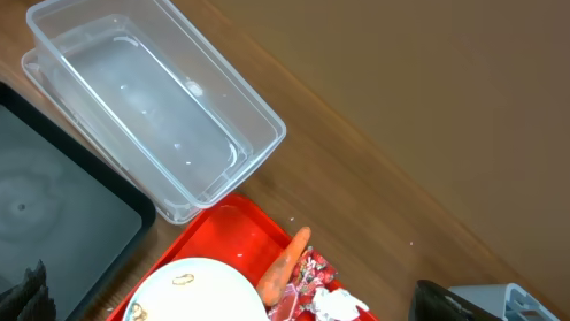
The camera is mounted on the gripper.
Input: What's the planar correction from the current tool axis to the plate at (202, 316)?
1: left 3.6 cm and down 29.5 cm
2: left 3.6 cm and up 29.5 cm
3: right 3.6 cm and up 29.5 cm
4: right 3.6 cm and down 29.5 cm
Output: 1
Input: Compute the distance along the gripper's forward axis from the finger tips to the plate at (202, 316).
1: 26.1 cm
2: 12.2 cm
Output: 1
